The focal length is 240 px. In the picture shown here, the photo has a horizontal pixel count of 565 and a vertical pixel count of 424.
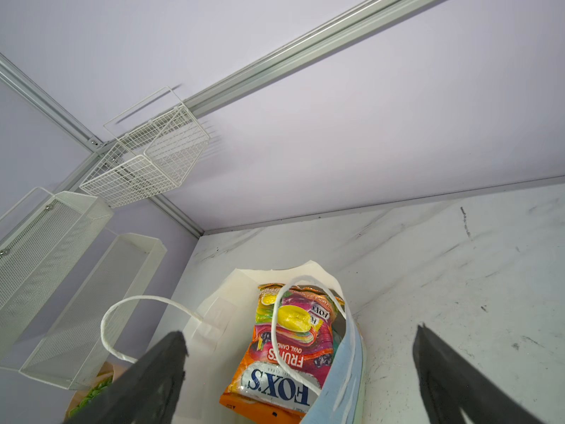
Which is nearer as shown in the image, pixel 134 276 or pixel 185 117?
pixel 185 117

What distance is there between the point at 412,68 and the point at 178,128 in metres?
0.49

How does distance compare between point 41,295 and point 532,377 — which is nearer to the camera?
point 532,377

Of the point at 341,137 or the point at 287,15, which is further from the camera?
the point at 341,137

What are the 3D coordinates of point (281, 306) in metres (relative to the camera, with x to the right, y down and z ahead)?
(0.000, 0.123, 0.335)

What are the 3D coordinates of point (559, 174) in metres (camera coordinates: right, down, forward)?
(0.550, -0.068, 0.434)

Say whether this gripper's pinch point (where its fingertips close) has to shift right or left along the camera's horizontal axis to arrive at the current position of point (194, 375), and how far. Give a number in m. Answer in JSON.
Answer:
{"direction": "left", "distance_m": 0.113}

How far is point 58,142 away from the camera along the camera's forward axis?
646 mm

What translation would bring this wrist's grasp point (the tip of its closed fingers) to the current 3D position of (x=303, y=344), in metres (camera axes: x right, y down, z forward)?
(0.021, 0.107, 0.207)

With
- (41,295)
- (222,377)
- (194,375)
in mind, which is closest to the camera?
(194,375)

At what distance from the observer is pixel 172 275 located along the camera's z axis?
33.83 inches

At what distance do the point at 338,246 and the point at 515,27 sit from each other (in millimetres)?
465

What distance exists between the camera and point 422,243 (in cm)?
48.5

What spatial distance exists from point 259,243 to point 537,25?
693 millimetres

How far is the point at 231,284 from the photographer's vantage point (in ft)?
1.11

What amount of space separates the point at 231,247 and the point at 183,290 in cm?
19.7

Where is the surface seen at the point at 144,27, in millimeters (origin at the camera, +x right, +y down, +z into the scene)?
(-243, -306, 429)

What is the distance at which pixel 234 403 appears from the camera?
0.28 m

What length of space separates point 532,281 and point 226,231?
2.621 ft

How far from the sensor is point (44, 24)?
1.563 ft

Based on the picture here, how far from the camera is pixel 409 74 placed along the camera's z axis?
37.8 centimetres

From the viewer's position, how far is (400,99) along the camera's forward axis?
0.41 metres

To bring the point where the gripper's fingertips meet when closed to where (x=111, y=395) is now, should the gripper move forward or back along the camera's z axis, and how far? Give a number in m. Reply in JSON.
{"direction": "back", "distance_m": 0.028}

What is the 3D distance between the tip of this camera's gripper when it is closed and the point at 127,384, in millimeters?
56

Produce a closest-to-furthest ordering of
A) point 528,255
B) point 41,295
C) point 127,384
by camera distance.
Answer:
point 127,384
point 528,255
point 41,295

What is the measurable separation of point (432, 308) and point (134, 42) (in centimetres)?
71.2

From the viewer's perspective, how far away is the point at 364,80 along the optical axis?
0.40 m
